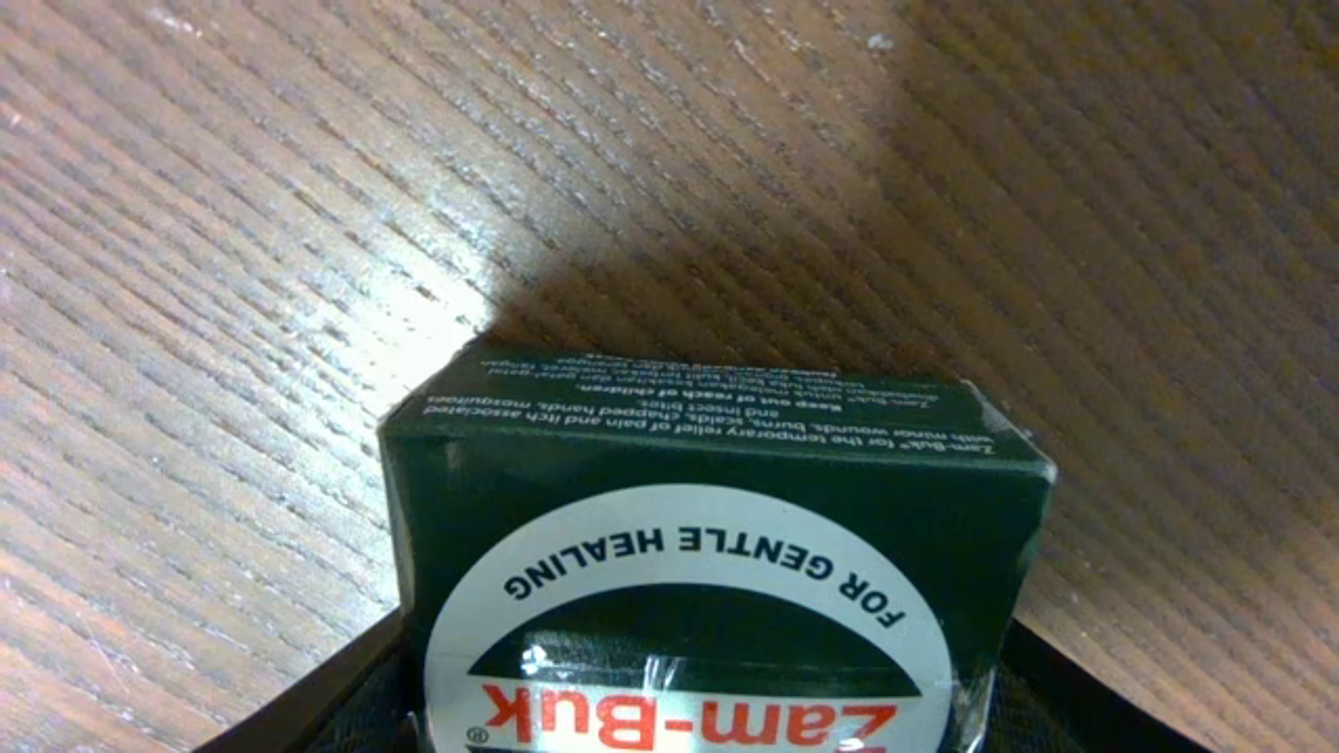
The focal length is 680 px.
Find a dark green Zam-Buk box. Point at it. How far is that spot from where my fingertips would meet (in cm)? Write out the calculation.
Where the fingertips would meet: at (666, 617), depth ≈ 9.5 cm
Dark green Zam-Buk box: at (712, 503), depth ≈ 6.3 cm
Ahead = object depth - fingertip depth = 6.3 - 9.5 = -3.2 cm
Right of the fingertips ≈ 0.5 cm
Down from the fingertips ≈ -2.2 cm
Total distance = √(ahead² + right² + down²) = √((-3.2)² + 0.5² + (-2.2)²) = 3.9 cm
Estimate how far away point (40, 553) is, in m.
0.098
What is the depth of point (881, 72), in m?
0.073
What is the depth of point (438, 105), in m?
0.075
